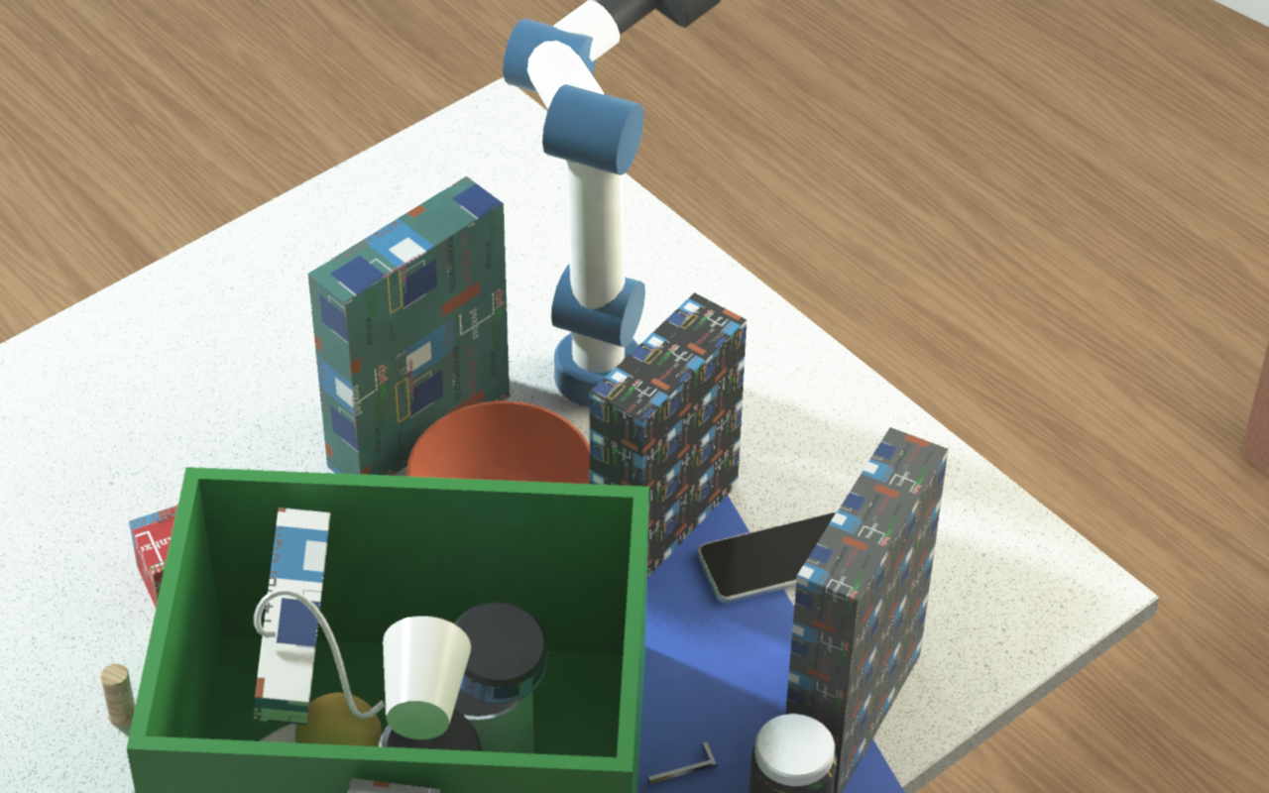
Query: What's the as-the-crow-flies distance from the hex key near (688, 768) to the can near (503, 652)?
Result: 0.7 feet.
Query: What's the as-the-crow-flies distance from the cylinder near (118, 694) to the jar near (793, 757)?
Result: 2.0 feet.
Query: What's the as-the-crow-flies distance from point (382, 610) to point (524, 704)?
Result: 0.7 feet.
